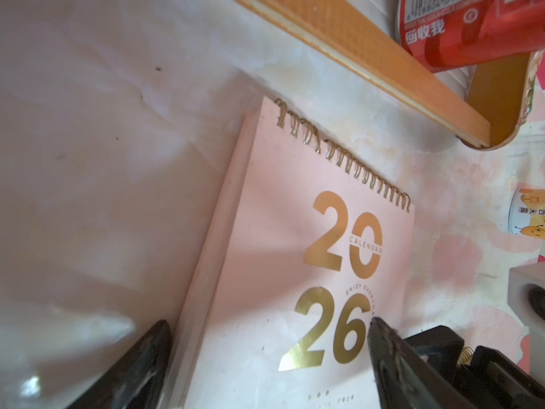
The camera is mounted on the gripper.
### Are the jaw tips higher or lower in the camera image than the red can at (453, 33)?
lower

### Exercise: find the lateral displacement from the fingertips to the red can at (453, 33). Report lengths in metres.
right 0.10

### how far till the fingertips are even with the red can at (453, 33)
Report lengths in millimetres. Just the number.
86

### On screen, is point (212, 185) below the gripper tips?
no

